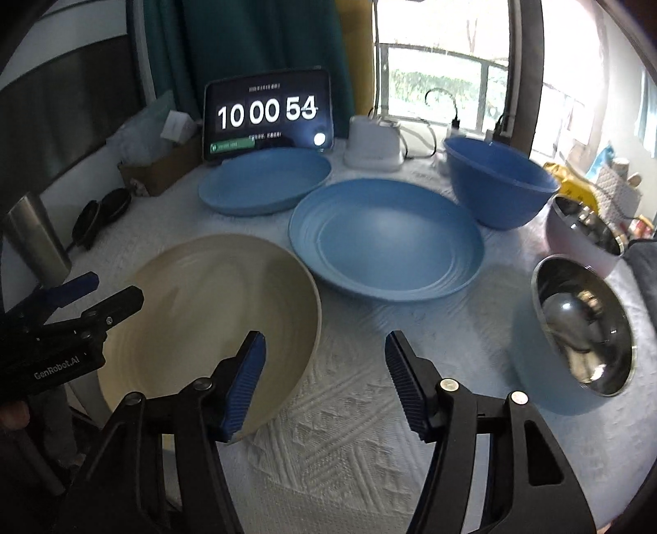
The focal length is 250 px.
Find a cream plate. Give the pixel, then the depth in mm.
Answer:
(214, 304), 210 mm

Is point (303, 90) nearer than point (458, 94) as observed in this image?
Yes

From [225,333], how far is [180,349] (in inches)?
1.71

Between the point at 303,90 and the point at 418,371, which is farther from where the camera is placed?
the point at 303,90

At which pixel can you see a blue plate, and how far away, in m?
(386,238), 0.271 m

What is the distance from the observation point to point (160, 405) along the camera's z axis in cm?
6.3

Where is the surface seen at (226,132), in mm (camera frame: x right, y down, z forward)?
(-188, -258, 410)

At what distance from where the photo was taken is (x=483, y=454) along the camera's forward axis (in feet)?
0.374

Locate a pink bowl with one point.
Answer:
(575, 236)

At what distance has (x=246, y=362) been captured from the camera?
0.088 meters

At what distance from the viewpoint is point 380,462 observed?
0.407ft

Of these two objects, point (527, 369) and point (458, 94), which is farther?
point (458, 94)

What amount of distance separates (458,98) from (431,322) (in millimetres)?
1991

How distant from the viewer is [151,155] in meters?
0.329

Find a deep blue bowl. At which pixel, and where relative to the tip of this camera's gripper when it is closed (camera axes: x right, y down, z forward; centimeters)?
[499, 181], offset (18.4, -12.8, 8.1)

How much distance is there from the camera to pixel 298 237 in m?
0.248

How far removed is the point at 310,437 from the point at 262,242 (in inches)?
6.70

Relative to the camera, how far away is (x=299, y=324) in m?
0.182

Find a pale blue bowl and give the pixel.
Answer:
(546, 378)

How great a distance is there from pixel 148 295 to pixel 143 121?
1.123 feet

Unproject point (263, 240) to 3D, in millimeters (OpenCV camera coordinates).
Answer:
(-57, -25, 230)

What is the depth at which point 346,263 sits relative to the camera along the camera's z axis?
0.243 meters
